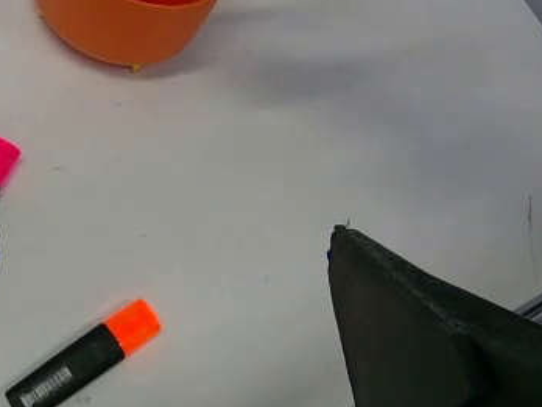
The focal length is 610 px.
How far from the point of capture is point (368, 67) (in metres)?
0.631

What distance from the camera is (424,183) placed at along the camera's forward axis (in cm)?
60.0

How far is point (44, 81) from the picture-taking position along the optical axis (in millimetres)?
450

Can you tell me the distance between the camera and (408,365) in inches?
3.96

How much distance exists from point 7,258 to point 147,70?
199 millimetres

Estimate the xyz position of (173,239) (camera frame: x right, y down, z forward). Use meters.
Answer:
(-0.072, 0.026, 0.451)

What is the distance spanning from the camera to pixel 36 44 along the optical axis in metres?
0.460

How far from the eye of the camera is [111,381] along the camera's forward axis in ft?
1.279

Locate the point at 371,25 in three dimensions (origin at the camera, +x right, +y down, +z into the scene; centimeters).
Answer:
(10.6, -19.0, 66.3)

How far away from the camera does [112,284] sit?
16.33 inches

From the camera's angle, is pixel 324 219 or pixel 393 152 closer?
pixel 324 219

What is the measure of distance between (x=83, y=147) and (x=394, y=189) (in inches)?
11.28

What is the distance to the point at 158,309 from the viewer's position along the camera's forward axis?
42.4cm

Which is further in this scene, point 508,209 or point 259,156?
point 508,209

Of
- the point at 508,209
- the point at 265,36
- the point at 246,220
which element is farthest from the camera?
the point at 508,209

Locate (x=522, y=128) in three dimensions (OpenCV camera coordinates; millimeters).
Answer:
(273, -83, 708)

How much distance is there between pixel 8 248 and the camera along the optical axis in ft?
1.277

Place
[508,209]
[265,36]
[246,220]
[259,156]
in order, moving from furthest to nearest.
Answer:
[508,209], [265,36], [259,156], [246,220]

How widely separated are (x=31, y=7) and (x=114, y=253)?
0.718 ft

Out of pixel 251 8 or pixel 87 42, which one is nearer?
pixel 87 42

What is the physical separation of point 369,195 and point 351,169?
0.029 meters

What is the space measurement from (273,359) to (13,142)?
0.244 m
